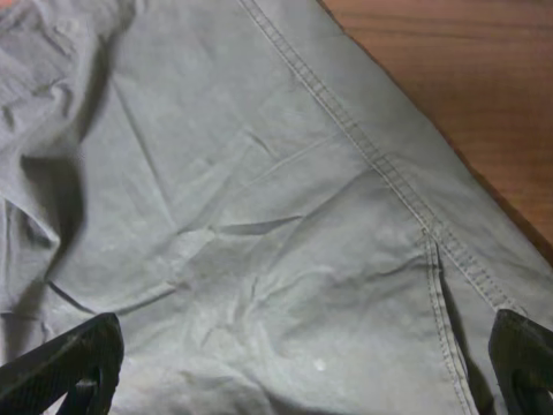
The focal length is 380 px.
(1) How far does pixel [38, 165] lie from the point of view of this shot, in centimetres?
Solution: Approx. 30.2 cm
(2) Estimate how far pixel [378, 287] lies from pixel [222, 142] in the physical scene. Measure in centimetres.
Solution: Approx. 14.8 cm
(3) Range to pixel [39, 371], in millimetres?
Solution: Approx. 71 mm
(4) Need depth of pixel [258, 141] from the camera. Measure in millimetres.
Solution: Approx. 266 mm
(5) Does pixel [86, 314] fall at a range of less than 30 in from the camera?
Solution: Yep
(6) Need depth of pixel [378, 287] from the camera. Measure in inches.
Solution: Approx. 9.5 in
